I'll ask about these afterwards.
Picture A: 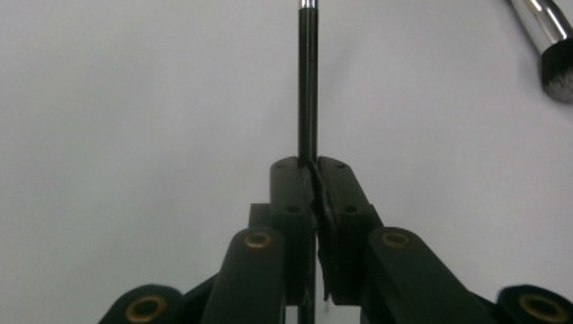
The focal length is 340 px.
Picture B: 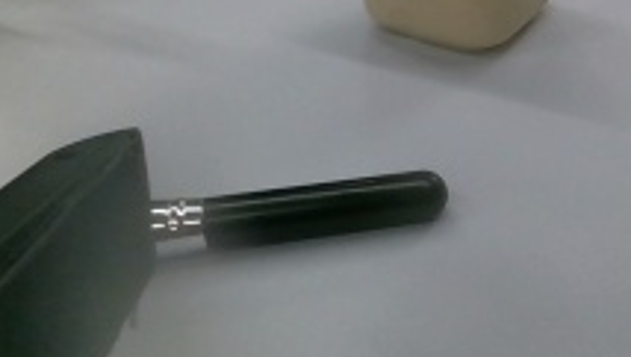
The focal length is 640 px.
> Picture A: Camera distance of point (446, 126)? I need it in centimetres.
about 19.6 centimetres
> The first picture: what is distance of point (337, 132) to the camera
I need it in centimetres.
about 18.3 centimetres
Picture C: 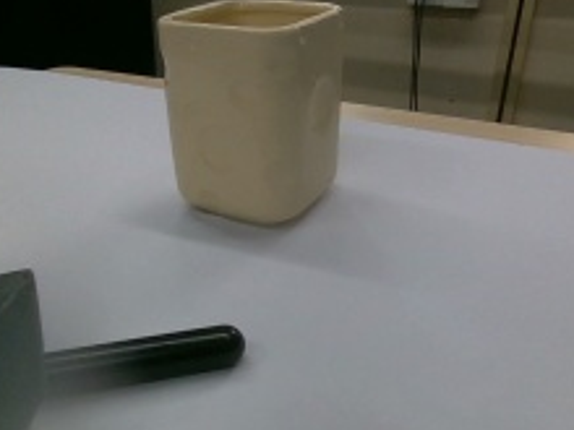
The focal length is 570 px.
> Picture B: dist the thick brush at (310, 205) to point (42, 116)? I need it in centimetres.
about 15.1 centimetres
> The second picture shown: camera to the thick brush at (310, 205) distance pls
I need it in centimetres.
about 21.1 centimetres
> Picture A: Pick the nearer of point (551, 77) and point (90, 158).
point (90, 158)
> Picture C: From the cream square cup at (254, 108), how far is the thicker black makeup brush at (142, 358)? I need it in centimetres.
about 13.5 centimetres
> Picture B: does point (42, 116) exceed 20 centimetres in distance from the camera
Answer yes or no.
yes
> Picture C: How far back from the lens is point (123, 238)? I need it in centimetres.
about 31.5 centimetres
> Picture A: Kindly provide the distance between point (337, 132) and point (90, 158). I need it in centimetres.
about 12.3 centimetres
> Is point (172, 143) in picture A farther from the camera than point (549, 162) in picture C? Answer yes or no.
no
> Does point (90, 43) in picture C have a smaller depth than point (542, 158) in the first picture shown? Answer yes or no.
no
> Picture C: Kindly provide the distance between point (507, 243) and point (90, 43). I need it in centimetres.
about 120.0 centimetres
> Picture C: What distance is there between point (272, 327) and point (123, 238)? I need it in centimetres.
about 11.5 centimetres
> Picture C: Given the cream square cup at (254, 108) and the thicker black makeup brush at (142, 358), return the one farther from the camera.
the cream square cup
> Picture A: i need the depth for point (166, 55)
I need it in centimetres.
about 18.3 centimetres
